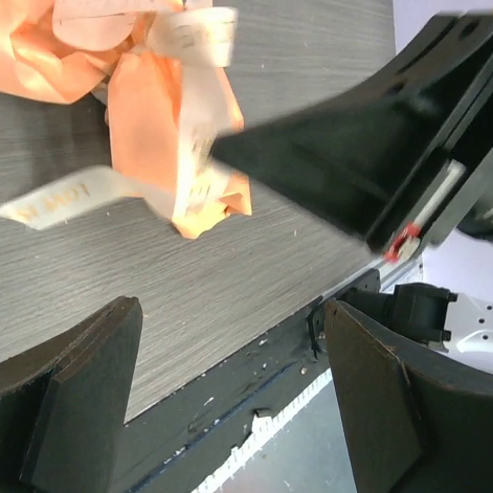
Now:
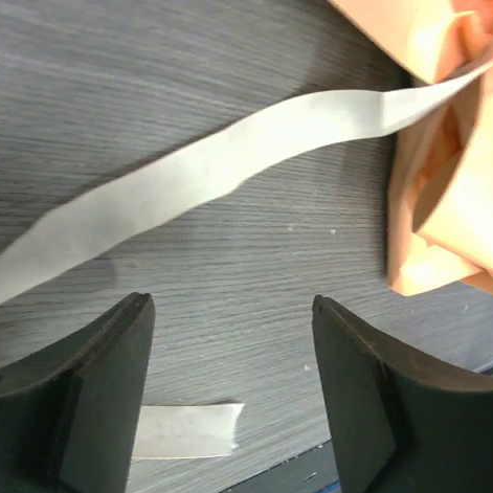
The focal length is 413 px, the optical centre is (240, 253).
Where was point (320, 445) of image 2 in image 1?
[203, 374]
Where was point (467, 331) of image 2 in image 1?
[311, 250]
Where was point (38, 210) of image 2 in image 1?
out of view
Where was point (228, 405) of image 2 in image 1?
hidden
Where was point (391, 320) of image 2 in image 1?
[215, 261]
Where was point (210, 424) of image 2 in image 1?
hidden
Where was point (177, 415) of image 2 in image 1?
hidden
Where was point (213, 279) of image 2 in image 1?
[17, 273]
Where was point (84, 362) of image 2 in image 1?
on the gripper
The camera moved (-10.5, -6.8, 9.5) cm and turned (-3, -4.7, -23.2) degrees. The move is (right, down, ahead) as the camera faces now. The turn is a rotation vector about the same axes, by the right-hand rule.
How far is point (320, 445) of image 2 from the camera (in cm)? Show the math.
In image 1: (203, 374)
Lens distortion: small
Corrected for the turn = (203, 374) rotated by (3, 4.7, 23.2) degrees = (197, 333)
Disparity in x = 197 - 320 = -123 px
Pixels from centre = 197 - 240 = -43 px
Depth = (focal length × move right - pixels from centre × move ahead) / disparity = (413 × (-10.5) - (-43) × 9.5) / (-123) = (-4336.5 - (-408.5)) / (-123) = -3928 / (-123) = 31.9 cm
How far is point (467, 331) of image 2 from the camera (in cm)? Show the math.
In image 1: (311, 250)
Lens distortion: small
Corrected for the turn = (311, 250) rotated by (3, 4.7, 23.2) degrees = (345, 264)
Disparity in x = 345 - 467 = -122 px
Pixels from centre = 345 - 240 = 105 px
Depth = (focal length × move right - pixels from centre × move ahead) / disparity = (413 × (-10.5) - 105 × 9.5) / (-122) = (-4336.5 - 997.5) / (-122) = -5334 / (-122) = 43.7 cm
